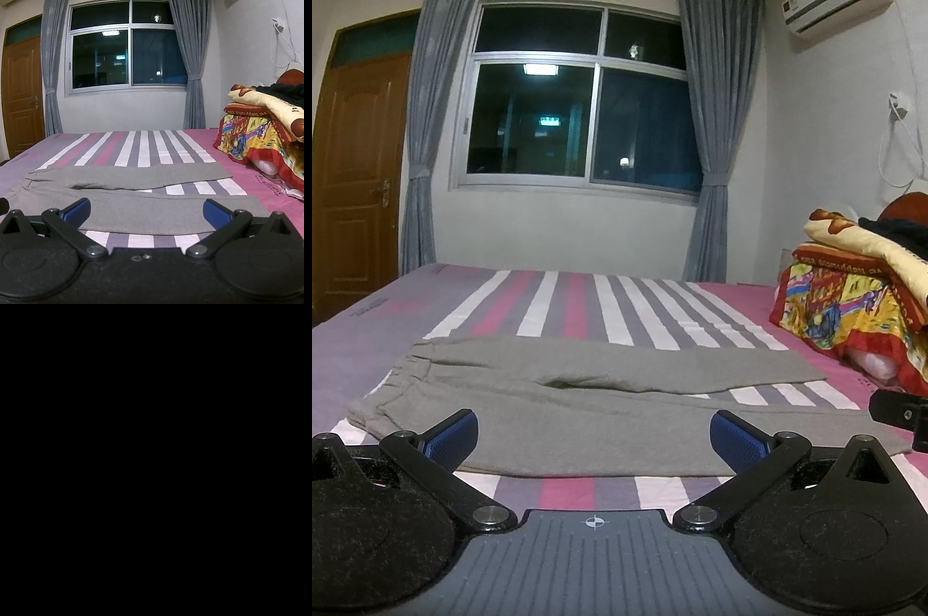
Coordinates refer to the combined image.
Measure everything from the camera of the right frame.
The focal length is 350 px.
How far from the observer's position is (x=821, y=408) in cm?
54.4

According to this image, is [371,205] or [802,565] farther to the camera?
[371,205]

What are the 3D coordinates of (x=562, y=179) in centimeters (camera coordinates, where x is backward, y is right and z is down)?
(-210.6, -35.3, -81.9)

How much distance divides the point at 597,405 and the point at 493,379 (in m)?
0.175

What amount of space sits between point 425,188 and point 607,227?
1.172 m

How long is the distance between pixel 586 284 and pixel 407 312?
66.7cm

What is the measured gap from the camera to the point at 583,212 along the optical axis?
84.68 inches

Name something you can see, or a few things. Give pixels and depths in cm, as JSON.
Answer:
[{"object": "grey pants", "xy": [577, 407], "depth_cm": 48.9}, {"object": "striped bed sheet", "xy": [605, 308], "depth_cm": 101.1}]

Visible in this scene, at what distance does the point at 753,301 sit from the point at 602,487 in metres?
1.176

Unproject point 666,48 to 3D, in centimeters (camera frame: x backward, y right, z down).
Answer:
(-197.9, 35.3, -184.5)

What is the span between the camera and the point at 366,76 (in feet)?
5.074

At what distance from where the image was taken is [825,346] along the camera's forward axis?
2.803 ft

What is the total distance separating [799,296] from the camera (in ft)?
3.403

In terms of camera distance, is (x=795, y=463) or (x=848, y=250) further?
(x=848, y=250)

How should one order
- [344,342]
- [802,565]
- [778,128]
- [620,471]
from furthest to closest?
[778,128], [344,342], [620,471], [802,565]

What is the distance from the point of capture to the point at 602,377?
1.876 ft

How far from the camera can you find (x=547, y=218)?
211.8 cm

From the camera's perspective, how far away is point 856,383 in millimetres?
674
